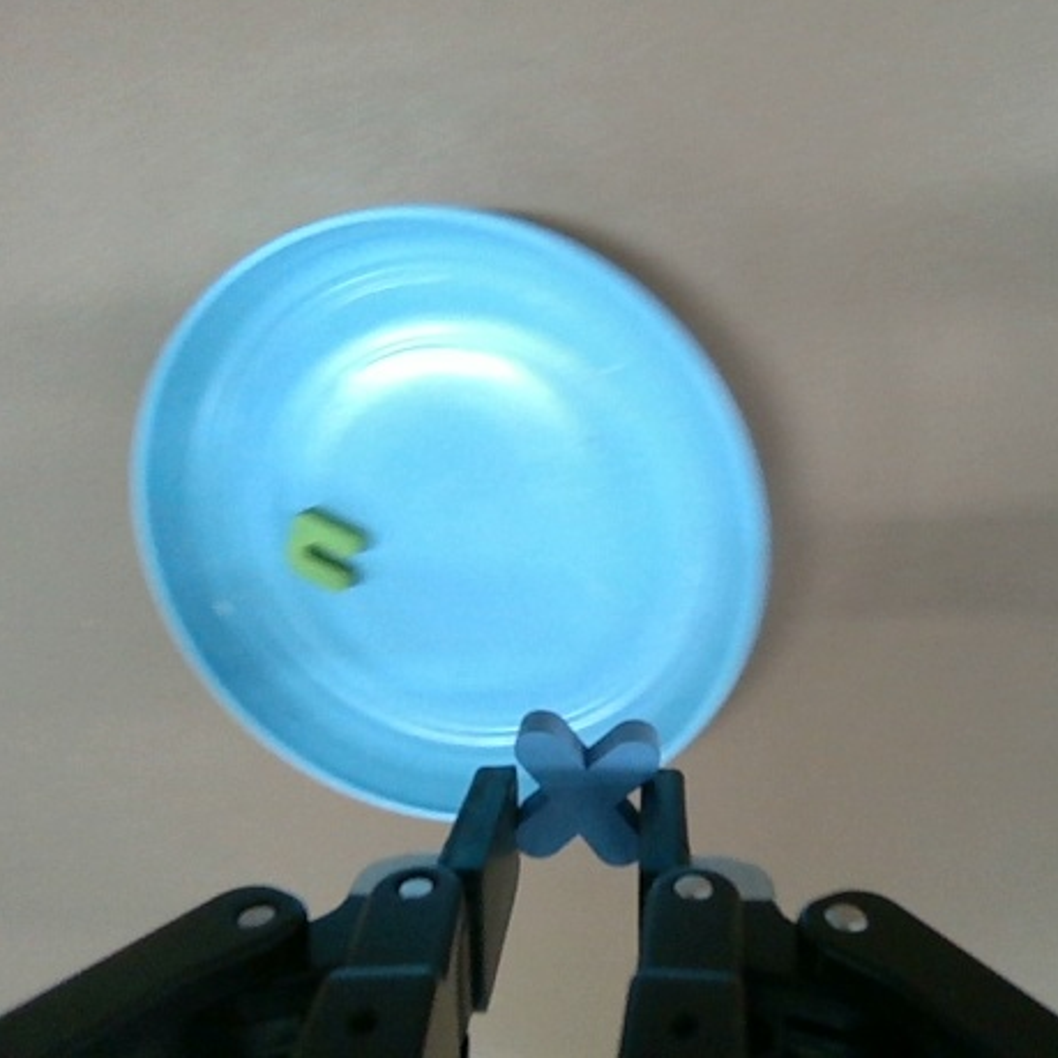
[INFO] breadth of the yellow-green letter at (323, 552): 2.2 centimetres
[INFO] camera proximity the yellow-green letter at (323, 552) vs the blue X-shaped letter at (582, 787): The blue X-shaped letter
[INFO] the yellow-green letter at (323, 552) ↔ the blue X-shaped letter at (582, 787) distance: 18.3 centimetres
